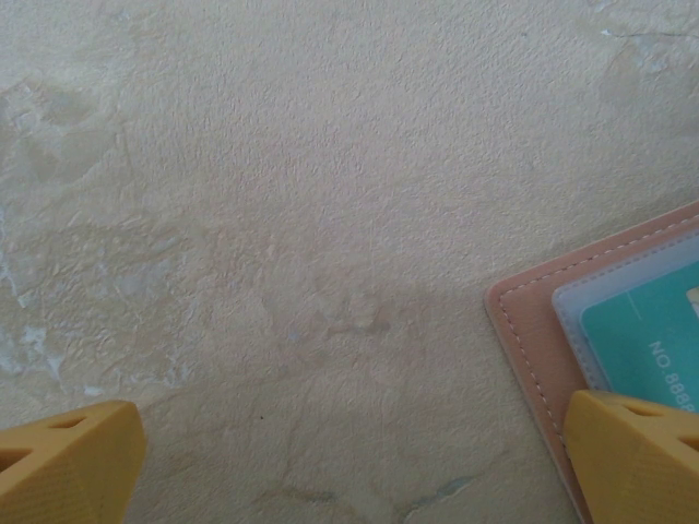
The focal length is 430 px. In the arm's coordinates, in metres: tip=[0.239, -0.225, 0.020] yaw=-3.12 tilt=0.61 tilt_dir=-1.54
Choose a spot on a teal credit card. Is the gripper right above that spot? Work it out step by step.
Teal credit card: at (641, 332)
Where the gripper would land: (349, 409)
Gap right in the picture ≈ 0.064 m
Gap up in the picture ≈ 0.018 m
Picture right, in the arm's axes = (cos(yaw), sin(yaw)) = (cos(-3.12), sin(-3.12)) = (-1.000, -0.022)
Picture up, in the arm's axes = (-sin(yaw), cos(yaw)) = (0.022, -1.000)
Move = gap right × picture right + gap up × picture up = 0.064 × (-1.000, -0.022) + 0.018 × (0.022, -1.000) = (-0.064, -0.019) m
New position = tip + move = (0.239, -0.225) + (-0.064, -0.019) = (0.175, -0.244) m
Distance to move = √((-0.064)² + (-0.019)²) = 0.067 m
Lined up (within 0.02 m)? 0.067 ≥ 0.02, so no
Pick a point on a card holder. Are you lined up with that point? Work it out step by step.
Card holder: at (520, 300)
Where the gripper would land: (349, 409)
Gap right in the picture ≈ 0.042 m
Gap up in the picture ≈ 0.025 m
Picture right, in the arm's axes = (cos(yaw), sin(yaw)) = (cos(-3.12), sin(-3.12)) = (-1.000, -0.022)
Picture up, in the arm's axes = (-sin(yaw), cos(yaw)) = (0.022, -1.000)
Move = gap right × picture right + gap up × picture up = 0.042 × (-1.000, -0.022) + 0.025 × (0.022, -1.000) = (-0.041, -0.026) m
New position = tip + move = (0.239, -0.225) + (-0.041, -0.026) = (0.198, -0.251) m
Distance to move = √((-0.041)² + (-0.026)²) = 0.049 m
Lined up (within 0.02 m)? 0.049 ≥ 0.02, so no
